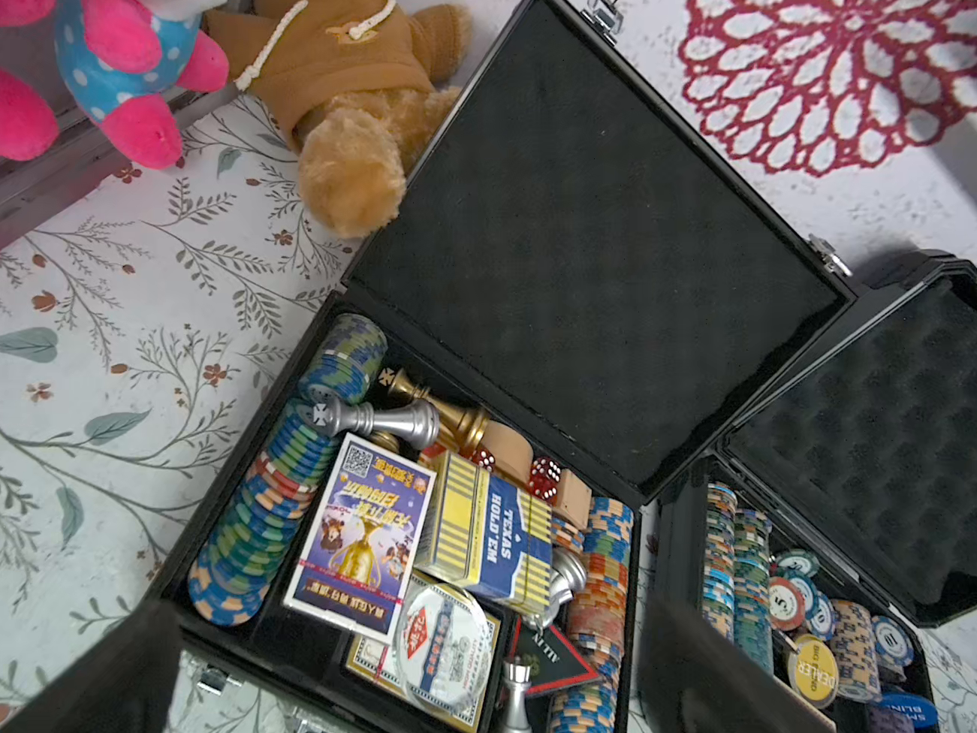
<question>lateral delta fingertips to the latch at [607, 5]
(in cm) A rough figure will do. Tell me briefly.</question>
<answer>From here, 13 cm to the right.</answer>
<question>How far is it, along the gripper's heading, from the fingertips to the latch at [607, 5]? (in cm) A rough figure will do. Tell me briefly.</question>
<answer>The latch at [607, 5] is 36 cm ahead.</answer>
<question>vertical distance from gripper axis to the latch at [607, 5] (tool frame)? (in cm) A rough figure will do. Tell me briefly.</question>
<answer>Offset is 13 cm up.</answer>
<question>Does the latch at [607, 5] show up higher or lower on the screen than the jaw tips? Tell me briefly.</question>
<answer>The latch at [607, 5] is higher in the picture.</answer>
